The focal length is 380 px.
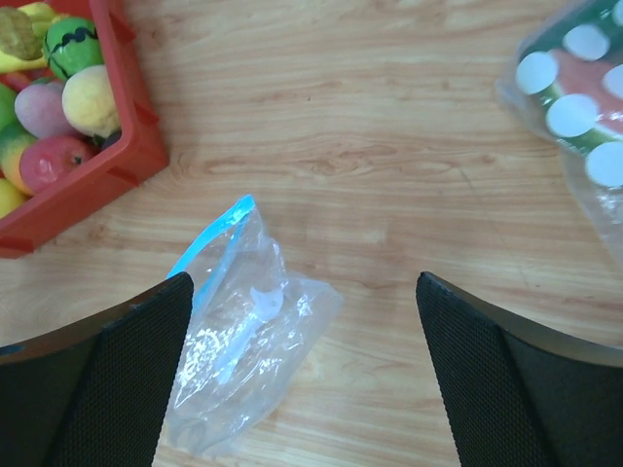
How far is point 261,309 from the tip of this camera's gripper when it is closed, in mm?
195

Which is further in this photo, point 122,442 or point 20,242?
point 20,242

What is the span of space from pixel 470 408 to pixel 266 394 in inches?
10.28

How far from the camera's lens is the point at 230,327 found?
13.06 inches

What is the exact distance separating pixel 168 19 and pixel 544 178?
0.486 metres

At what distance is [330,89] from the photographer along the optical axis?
39.0cm

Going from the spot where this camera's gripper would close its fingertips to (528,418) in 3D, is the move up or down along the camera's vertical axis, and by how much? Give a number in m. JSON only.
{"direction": "down", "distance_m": 0.018}

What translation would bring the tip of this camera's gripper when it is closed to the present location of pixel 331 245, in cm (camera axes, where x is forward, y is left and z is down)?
(20.3, -2.4, -0.7)

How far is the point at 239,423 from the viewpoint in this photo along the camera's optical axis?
1.086 ft

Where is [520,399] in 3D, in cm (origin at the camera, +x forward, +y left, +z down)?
(7.8, -4.5, 3.5)

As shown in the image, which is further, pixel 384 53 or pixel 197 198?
pixel 197 198

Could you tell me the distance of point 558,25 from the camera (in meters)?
0.284

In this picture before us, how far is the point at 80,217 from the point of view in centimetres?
46.0

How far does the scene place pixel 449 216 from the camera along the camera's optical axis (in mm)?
322

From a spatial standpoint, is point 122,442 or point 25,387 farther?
point 122,442

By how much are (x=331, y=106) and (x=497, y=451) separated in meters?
0.347

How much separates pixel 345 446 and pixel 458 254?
0.609 feet

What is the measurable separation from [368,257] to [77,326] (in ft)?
0.886

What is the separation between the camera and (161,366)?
0.118 m

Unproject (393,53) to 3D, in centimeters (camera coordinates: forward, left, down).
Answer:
(37.4, -8.6, -17.9)

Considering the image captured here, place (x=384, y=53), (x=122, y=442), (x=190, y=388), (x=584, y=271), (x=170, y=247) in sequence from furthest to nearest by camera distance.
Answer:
(x=170, y=247), (x=384, y=53), (x=190, y=388), (x=584, y=271), (x=122, y=442)

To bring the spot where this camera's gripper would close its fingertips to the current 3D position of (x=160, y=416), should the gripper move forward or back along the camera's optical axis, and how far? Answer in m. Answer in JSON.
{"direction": "back", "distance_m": 0.033}

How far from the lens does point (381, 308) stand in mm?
325

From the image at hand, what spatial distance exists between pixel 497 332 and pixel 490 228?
0.813 feet

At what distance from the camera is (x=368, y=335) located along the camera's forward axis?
324 mm

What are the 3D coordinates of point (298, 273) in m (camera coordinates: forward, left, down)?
(0.357, 0.008, 0.040)

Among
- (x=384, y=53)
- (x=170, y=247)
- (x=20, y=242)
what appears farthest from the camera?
(x=20, y=242)
